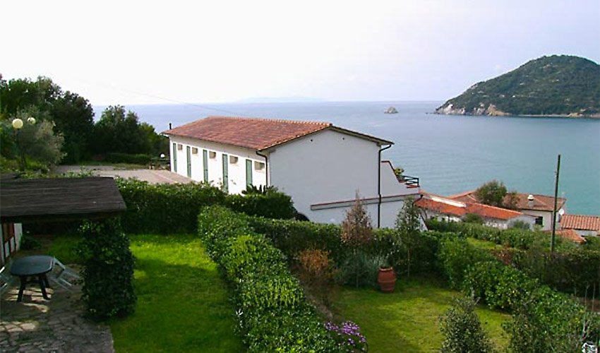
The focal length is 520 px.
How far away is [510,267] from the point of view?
12.3 metres

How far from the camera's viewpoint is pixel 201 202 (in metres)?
16.5

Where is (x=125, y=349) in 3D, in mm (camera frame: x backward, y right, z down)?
(-7461, -2523, 2492)

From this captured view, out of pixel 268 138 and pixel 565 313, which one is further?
pixel 268 138

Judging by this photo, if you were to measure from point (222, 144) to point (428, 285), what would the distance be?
14047 millimetres

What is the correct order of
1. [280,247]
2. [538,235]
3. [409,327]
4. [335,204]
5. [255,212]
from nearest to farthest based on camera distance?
[409,327], [280,247], [255,212], [335,204], [538,235]

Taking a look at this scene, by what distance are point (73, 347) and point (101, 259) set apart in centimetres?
139

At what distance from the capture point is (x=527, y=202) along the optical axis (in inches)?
2240

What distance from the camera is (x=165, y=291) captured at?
33.7ft

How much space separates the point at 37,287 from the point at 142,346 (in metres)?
3.62

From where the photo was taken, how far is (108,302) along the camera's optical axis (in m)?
8.33

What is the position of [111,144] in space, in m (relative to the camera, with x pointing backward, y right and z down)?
(-44.84, -16.39, -2.79)

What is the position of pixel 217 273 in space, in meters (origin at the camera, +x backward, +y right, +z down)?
(-11.62, -1.86, 2.18)

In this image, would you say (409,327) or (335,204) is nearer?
(409,327)

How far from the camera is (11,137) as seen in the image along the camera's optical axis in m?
25.8

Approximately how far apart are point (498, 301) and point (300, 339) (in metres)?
7.58

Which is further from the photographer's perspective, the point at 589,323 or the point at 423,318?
the point at 423,318

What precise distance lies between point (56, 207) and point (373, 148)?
17.4 metres

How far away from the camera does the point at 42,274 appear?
8961 mm

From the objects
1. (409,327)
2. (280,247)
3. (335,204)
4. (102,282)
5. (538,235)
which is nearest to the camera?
(102,282)

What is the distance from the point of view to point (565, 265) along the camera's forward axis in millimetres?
15156

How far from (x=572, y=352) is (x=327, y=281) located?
207 inches

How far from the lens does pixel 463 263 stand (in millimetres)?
13289
